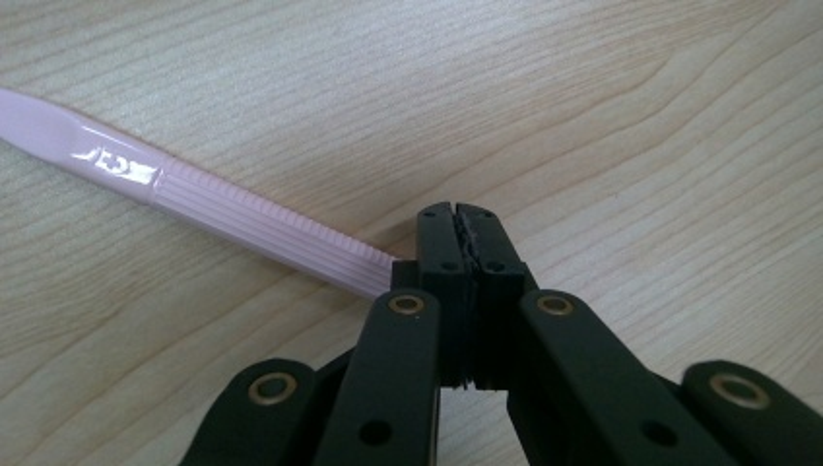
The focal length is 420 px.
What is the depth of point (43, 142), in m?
0.089
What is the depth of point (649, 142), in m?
0.125
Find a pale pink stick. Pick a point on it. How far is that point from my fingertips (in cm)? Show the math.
Where the fingertips would meet: at (449, 257), depth ≈ 11.2 cm
Pale pink stick: at (208, 200), depth ≈ 9.5 cm
Forward = object depth - fingertip depth = 9.5 - 11.2 = -1.7 cm
Right of the fingertips ≈ -5.6 cm
Down from the fingertips ≈ -1.4 cm
Straight-line distance = √(forward² + right² + down²) = √((-1.7)² + (-5.6)² + (-1.4)²) = 6.0 cm
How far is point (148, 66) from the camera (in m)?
0.094
